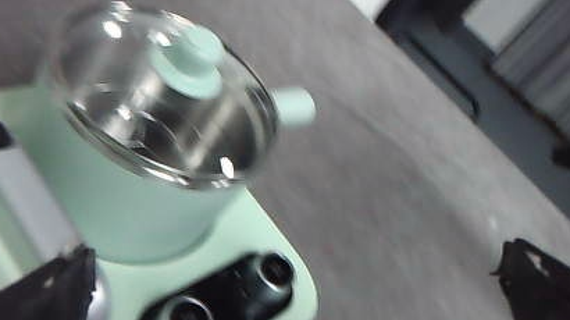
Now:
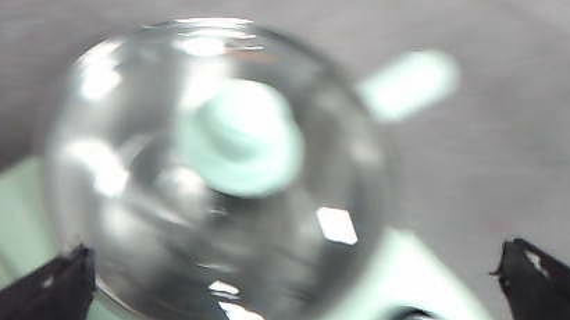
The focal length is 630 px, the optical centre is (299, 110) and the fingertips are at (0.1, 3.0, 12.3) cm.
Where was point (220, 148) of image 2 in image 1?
[178, 65]
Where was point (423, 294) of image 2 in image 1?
[270, 246]
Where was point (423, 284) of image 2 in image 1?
[271, 241]
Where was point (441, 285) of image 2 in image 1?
[284, 245]
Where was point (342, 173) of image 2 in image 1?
[242, 121]
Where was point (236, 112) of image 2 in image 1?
[197, 40]
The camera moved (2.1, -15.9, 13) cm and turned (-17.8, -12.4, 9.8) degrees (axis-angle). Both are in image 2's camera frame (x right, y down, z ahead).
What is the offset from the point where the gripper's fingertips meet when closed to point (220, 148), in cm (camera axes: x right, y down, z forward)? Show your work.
Same point in image 1: (178, 65)
Lens distortion: small
Without the rotation = (178, 65) rotated by (17.8, 12.4, -9.8) degrees = (289, -129)
Disparity in y = -129 − 148 = -277 px
Pixels from centre = -129 − 110 = -239 px
Depth = (focal length × move down − pixels from centre × move ahead) / disparity = (630 × (-15.9) − (-239) × 13) / (-277) = (-10017 − (-3107)) / (-277) = -6910 / (-277) = 24.9 cm
Right of the camera = (x − centre x) × depth / focal length = (220 − 299) × 24.9 / 630 = -3.1 cm
Down from the camera = (y − centre y) × depth / focal length = (148 − 110) × 24.9 / 630 = 1.5 cm
Offset = (right, down, depth) − fingertips = (-3.1, 1.5, 24.9) − (0.1, 3.0, 12.3) = (-3.2, -1.5, 12.6) cm
Between the fingers? no
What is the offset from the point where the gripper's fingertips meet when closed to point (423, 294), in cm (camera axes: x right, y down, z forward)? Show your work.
Same point in image 1: (270, 246)
Lens distortion: small
Without the rotation = (270, 246) rotated by (17.8, 12.4, -9.8) degrees = (414, 40)
Disparity in y = 40 − 294 = -254 px
Pixels from centre = 40 − 110 = -70 px
Depth = (focal length × move down − pixels from centre × move ahead) / disparity = (630 × (-15.9) − (-70) × 13) / (-254) = (-10017 − (-910)) / (-254) = -9107 / (-254) = 35.9 cm
Right of the camera = (x − centre x) × depth / focal length = (423 − 299) × 35.9 / 630 = 7.1 cm
Down from the camera = (y − centre y) × depth / focal length = (294 − 110) × 35.9 / 630 = 10.5 cm
Offset = (right, down, depth) − fingertips = (7.1, 10.5, 35.9) − (0.1, 3.0, 12.3) = (7.0, 7.5, 23.6) cm
Between the fingers? no
